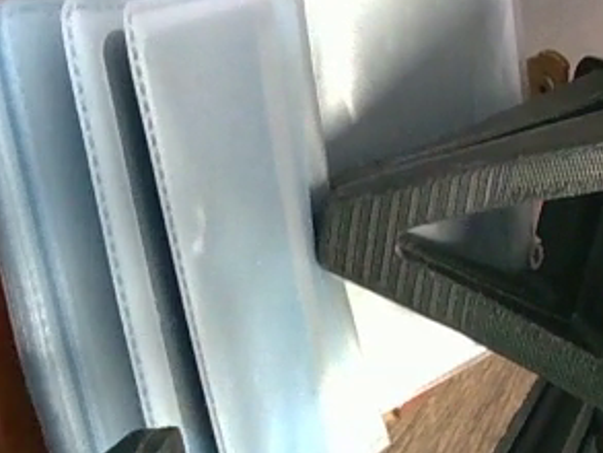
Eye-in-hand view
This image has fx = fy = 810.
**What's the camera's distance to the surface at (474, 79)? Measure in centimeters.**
Around 17.5 centimeters.

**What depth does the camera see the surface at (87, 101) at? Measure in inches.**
The surface at (87, 101) sits about 3.7 inches away.

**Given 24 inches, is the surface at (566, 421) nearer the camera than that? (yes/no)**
yes

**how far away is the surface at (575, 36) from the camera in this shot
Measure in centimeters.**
That's 35.7 centimeters.

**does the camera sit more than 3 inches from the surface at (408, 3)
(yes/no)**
yes

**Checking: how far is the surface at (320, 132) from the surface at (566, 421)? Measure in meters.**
0.245 meters or so.

